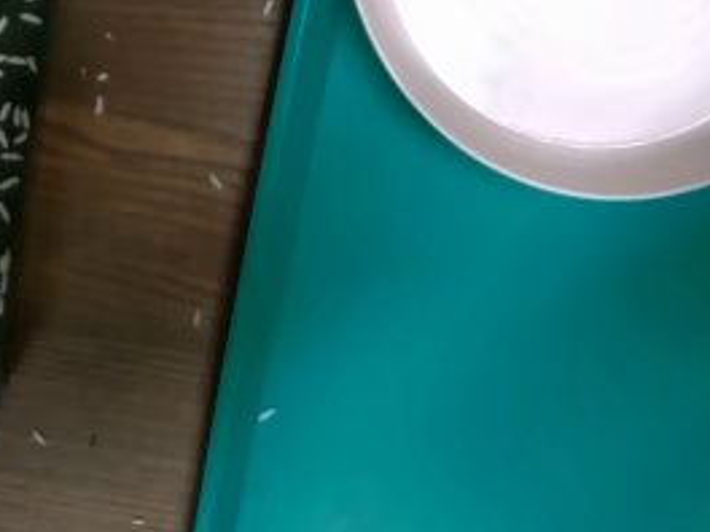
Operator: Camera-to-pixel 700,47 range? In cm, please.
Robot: 29.7 cm
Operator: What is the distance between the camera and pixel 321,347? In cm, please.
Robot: 31.2 cm
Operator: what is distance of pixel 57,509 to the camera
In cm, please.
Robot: 31.7 cm
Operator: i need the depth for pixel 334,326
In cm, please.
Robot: 31.0 cm
